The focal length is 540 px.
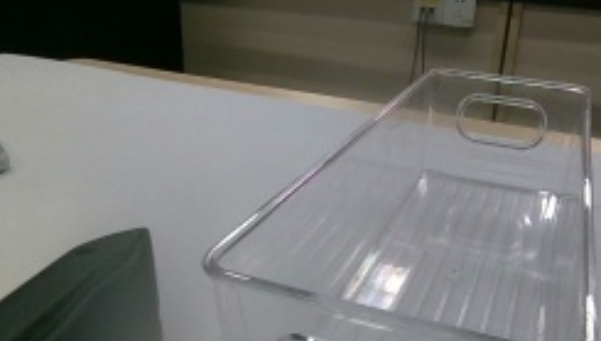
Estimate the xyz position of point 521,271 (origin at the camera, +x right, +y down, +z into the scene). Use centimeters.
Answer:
(11.2, 5.1, 25.7)

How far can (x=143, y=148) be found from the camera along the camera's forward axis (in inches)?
16.44

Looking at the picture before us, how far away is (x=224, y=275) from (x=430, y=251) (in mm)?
163

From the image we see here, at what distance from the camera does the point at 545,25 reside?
4.460 feet

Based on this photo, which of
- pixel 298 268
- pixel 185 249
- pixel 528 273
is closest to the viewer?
pixel 298 268

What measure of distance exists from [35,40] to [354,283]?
1.067 m

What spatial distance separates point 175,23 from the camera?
1.469 m

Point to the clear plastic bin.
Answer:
(428, 273)

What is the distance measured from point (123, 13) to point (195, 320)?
3.979 ft

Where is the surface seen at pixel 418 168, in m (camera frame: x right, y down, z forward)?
(0.079, -0.002, 0.351)

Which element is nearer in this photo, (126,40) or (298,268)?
(298,268)

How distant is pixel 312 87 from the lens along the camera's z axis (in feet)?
5.551

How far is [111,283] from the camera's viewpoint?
7.5 cm

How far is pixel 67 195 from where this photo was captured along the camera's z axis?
0.350m

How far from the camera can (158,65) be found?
4.785 feet

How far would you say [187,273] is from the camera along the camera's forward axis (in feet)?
0.873

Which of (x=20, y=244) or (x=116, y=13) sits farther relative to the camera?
(x=116, y=13)

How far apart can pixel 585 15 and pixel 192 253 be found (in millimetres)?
1360
